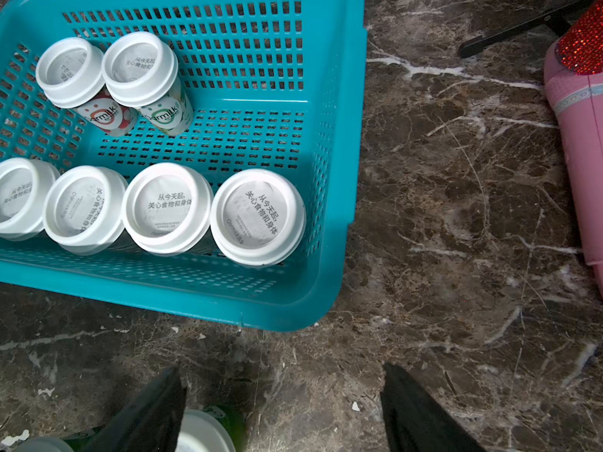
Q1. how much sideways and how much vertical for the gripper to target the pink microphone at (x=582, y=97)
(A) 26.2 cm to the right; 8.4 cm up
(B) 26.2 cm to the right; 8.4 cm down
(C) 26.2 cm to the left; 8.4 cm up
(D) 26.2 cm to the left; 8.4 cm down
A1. A

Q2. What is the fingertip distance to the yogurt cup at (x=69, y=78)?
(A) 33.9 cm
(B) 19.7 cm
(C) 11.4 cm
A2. A

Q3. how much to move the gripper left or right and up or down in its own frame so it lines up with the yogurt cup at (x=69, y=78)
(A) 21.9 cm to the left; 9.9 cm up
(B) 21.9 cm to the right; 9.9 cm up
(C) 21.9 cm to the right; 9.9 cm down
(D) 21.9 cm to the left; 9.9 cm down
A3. A

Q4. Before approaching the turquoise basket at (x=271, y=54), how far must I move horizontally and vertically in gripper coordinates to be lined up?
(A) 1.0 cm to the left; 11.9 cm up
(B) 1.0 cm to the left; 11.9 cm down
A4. A

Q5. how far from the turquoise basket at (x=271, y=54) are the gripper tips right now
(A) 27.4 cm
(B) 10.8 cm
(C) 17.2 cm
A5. A

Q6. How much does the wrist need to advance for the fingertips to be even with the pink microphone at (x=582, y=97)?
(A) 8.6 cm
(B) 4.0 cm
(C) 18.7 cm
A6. C

